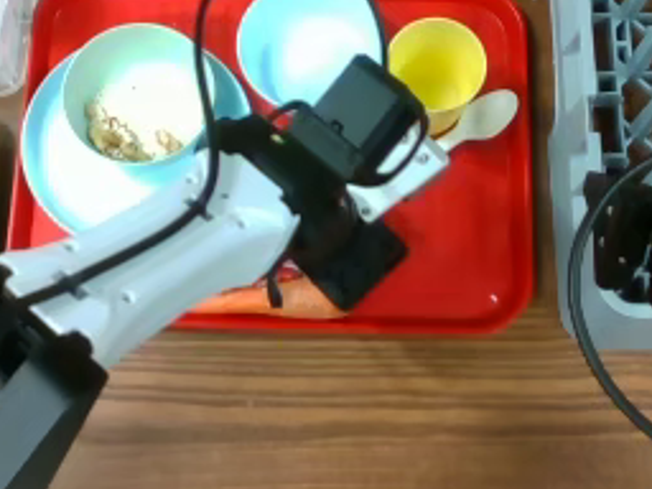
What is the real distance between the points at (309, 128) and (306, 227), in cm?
7.7
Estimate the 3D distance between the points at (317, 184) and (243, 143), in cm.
4.5
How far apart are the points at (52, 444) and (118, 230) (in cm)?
11.4
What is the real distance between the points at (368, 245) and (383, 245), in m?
0.01
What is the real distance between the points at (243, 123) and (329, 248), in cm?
14.7
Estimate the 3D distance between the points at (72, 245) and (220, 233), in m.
0.08
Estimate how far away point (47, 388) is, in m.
0.44
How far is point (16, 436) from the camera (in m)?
0.44
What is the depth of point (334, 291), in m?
0.79
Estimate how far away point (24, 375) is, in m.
0.44
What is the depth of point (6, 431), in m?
0.44
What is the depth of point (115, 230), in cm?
52.5
